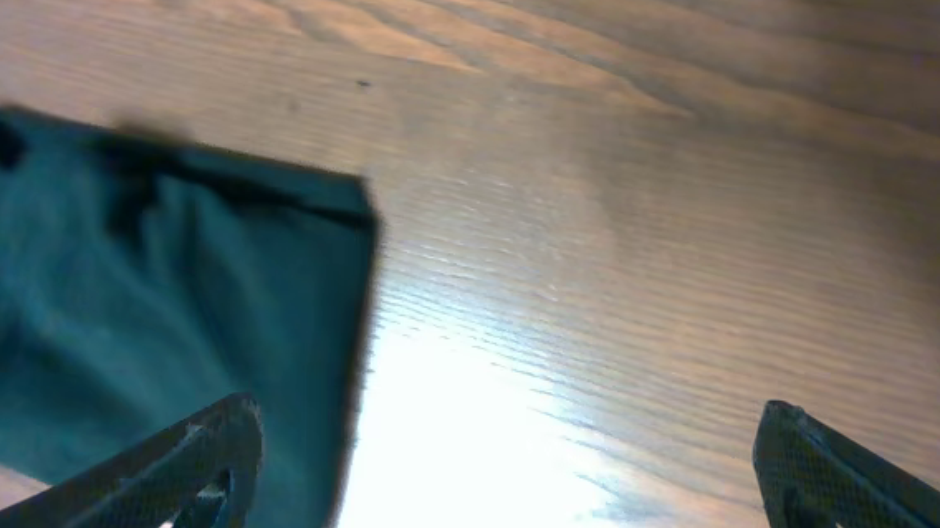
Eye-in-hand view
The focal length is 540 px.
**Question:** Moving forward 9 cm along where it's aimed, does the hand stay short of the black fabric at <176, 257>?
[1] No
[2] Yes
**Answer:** [2] Yes

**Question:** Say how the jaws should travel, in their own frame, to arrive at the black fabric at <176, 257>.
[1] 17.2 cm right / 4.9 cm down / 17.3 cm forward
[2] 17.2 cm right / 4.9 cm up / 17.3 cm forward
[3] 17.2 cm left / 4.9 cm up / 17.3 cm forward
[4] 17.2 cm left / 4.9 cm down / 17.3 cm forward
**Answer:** [4] 17.2 cm left / 4.9 cm down / 17.3 cm forward

